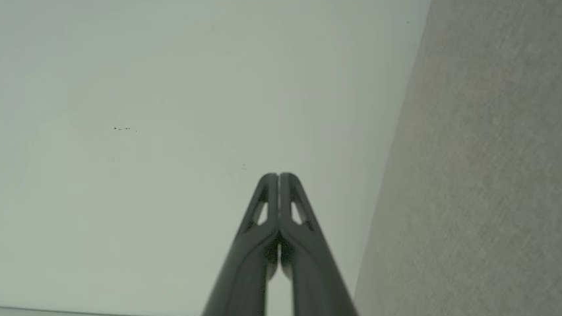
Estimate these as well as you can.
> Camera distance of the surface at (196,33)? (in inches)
About 21.4 in.
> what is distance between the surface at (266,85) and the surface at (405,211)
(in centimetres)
Approximately 34.9 cm.
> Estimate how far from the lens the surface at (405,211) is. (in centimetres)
Its depth is about 34.7 cm.
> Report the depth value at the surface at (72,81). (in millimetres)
I'd estimate 584 mm.
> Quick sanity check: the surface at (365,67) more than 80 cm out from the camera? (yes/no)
No
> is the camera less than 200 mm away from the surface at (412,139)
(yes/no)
No
